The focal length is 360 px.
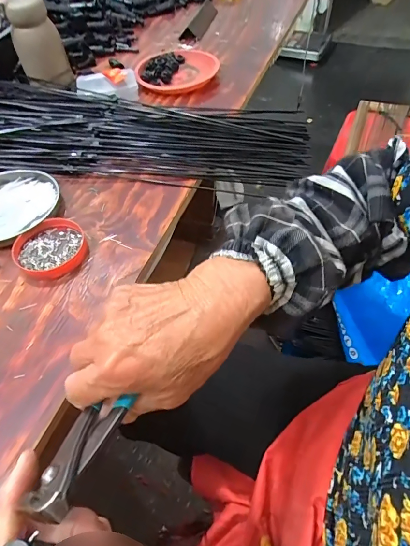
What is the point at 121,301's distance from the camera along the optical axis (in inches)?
9.03

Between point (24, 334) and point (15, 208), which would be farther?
point (15, 208)

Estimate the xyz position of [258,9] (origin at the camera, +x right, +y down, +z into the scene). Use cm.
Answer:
(12.5, -61.7, 83.2)

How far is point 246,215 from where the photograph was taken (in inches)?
10.71

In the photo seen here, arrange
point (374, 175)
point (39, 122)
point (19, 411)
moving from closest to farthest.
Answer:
point (374, 175)
point (19, 411)
point (39, 122)

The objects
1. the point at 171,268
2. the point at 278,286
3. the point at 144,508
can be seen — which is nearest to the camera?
the point at 278,286

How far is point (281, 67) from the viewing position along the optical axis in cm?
225.6

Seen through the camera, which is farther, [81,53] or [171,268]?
[171,268]

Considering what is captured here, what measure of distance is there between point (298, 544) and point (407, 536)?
14.5cm

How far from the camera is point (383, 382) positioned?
245 mm

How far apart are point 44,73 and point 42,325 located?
0.478 metres

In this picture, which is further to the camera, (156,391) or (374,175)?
(374,175)

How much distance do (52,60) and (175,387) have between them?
24.66 inches

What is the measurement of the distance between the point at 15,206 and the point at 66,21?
0.511 meters

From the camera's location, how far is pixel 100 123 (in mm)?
541

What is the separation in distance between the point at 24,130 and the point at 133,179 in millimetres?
198

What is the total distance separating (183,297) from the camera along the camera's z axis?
22.8 cm

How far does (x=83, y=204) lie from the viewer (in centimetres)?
47.4

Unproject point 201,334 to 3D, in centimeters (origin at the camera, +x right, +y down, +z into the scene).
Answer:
(-0.2, 3.7, 21.4)

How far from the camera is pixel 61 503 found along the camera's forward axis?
0.170 meters

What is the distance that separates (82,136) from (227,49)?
43.5 centimetres

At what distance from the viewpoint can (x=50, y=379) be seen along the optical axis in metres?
0.324

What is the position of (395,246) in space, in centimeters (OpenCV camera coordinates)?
(14.5, -2.1, 27.2)
